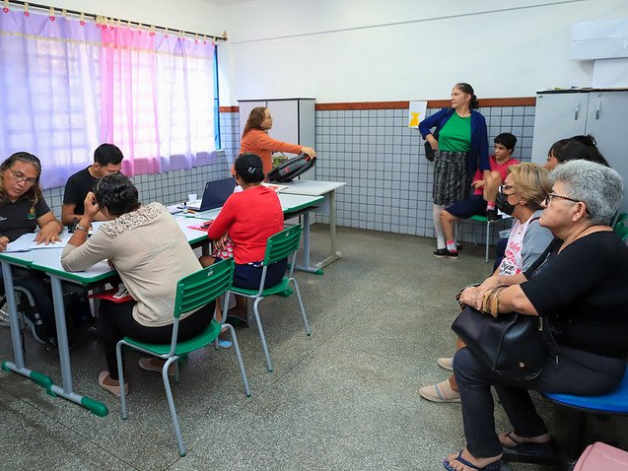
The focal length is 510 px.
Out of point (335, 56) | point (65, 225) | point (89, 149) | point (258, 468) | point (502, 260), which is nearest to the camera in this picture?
point (258, 468)

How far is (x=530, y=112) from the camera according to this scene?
4.95 metres

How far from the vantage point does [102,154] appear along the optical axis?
3219 millimetres

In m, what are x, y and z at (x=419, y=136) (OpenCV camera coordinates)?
(1.14, -1.07, 5.60)

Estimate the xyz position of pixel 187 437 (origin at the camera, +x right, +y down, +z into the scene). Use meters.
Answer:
(-0.57, 0.91, 2.28)

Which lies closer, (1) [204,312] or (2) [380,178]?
(1) [204,312]

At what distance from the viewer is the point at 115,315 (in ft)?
7.72

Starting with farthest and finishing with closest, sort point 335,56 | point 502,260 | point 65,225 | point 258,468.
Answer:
point 335,56, point 65,225, point 502,260, point 258,468

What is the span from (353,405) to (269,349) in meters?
0.77

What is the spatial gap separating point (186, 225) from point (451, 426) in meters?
1.95

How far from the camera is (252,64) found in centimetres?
650

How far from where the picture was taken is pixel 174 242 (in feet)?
7.64

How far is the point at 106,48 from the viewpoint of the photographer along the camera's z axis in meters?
5.02

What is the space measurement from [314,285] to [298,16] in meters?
3.49

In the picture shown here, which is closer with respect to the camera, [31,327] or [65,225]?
[31,327]

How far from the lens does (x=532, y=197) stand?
2.35 meters

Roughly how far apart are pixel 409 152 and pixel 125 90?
10.2 ft

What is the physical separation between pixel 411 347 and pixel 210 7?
507cm

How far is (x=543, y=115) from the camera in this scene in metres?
4.40

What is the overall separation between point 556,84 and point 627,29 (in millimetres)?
665

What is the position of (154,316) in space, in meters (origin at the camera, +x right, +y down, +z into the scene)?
(-0.71, 0.36, 2.24)

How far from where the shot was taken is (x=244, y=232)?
117 inches

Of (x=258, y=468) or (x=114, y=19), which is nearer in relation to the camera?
(x=258, y=468)
